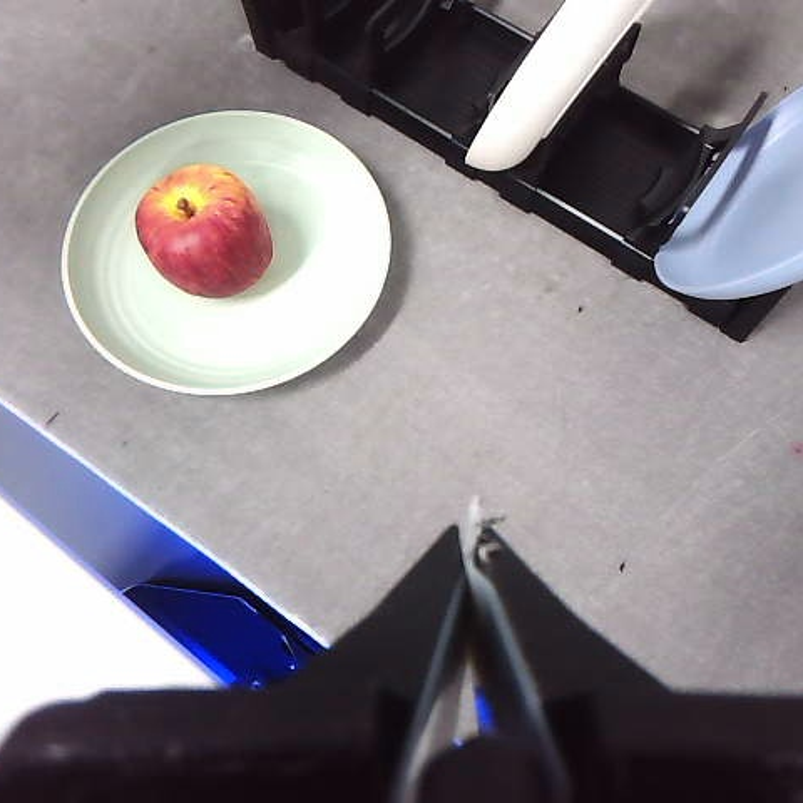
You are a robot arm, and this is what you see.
Q1. How far should the jaws open to grab the apple at x=203, y=228? Use a full sentence.
A1. The apple at x=203, y=228 is approximately 69 mm in width.

Q2. From this vantage point, how far off is the plate at x=323, y=253? Use a full sentence.
A2. Relative to the camera, the plate at x=323, y=253 sits at a depth of 492 mm.

Q3. Estimate the distance from the camera to the apple at x=203, y=228. Use a full sentence.
A3. The camera sees the apple at x=203, y=228 at a depth of 420 mm.

Q4. What's the actual width across the plate at x=323, y=253? Use a full sentence.
A4. To fit around the plate at x=323, y=253, the fingers should spread 198 mm.

